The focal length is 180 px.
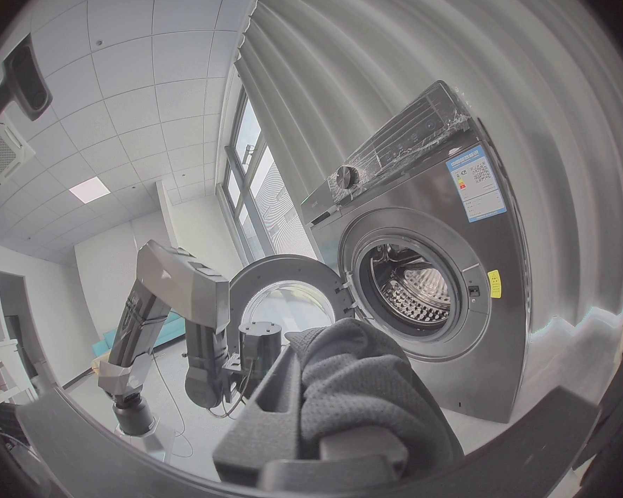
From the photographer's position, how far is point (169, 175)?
8.493 ft

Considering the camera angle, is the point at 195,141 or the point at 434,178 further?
the point at 195,141

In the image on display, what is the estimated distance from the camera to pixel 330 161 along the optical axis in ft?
3.267

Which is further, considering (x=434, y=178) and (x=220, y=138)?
(x=220, y=138)

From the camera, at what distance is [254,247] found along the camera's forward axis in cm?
353.4

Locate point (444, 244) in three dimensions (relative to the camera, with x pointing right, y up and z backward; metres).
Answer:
(0.261, 0.008, -0.309)

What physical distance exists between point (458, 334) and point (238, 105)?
3.083 m

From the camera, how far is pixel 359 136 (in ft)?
2.681

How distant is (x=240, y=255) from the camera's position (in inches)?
151.23

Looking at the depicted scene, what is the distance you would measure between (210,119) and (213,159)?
95.4 cm

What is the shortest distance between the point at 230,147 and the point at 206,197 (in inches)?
62.17

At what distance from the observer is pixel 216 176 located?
3391 millimetres

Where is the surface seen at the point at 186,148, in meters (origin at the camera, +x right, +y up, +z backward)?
(-1.962, 1.587, -2.269)

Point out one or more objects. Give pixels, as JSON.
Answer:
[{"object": "fabric", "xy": [364, 391]}]

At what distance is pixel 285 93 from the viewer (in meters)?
1.008

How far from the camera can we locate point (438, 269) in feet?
1.093

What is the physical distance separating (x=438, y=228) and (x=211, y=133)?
124.97 inches

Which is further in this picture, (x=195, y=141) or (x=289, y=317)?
(x=195, y=141)
